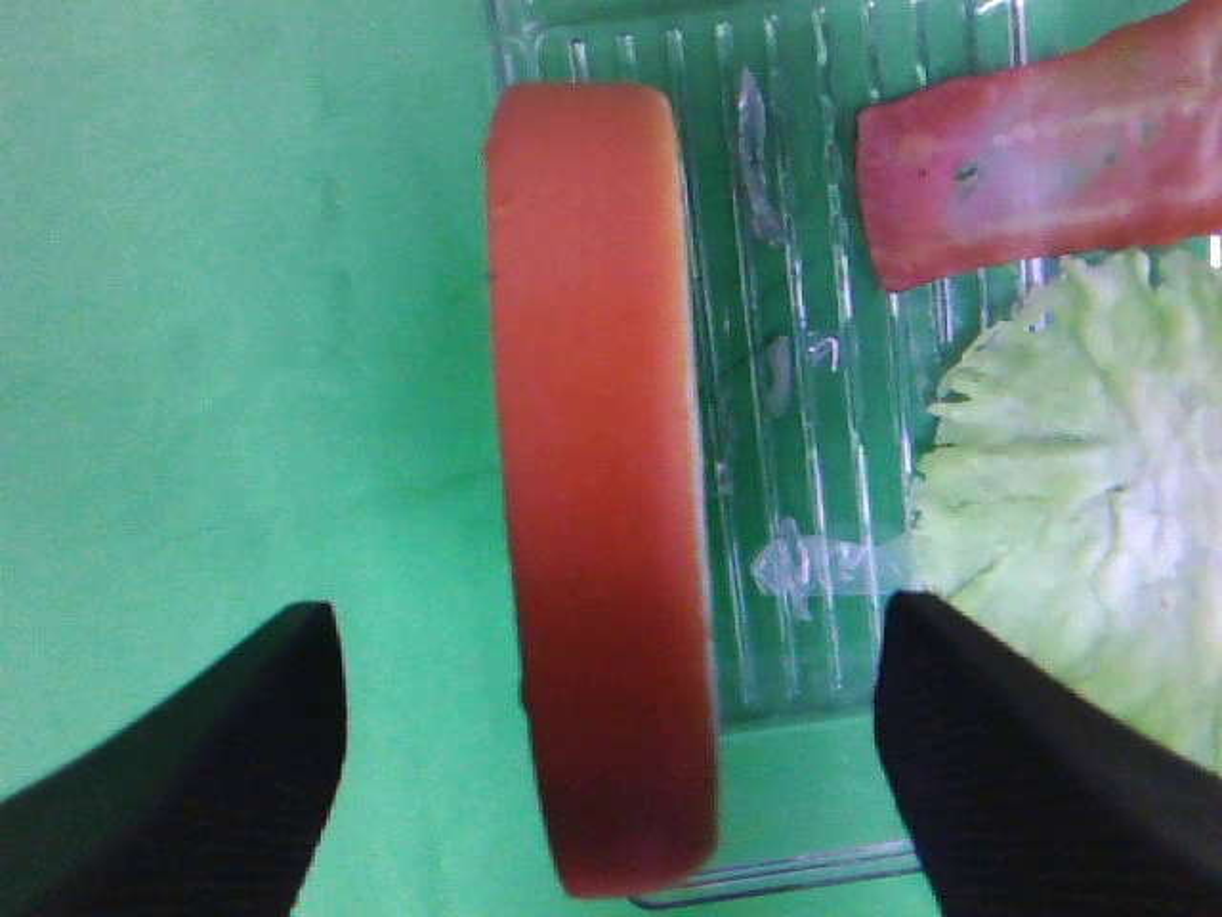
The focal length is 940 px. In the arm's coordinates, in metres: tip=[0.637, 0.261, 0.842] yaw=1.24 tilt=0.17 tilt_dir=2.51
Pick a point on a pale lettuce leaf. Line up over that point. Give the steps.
Pale lettuce leaf: pixel (1089, 497)
Spot straight below the gripper: (606, 664)
Gap right in the image ≈ 0.114 m
Gap up in the image ≈ -0.003 m
Image right, in the arm's axes = (cos(yaw), sin(yaw)) = (cos(1.24), sin(1.24)) = (0.325, 0.946)
Image up, in the arm's axes = (-sin(yaw), cos(yaw)) = (-0.946, 0.325)
Move = gap right × image right + gap up × image up = 0.114 × (0.325, 0.946) + (-0.003) × (-0.946, 0.325) = (0.040, 0.107) m
Goal = tip + move = (0.637, 0.261) + (0.040, 0.107) = (0.677, 0.368) m
Distance to move = √(0.040² + 0.107²) = 0.114 m
Already lined up (within 0.02 m)? 0.114 ≥ 0.02, so no
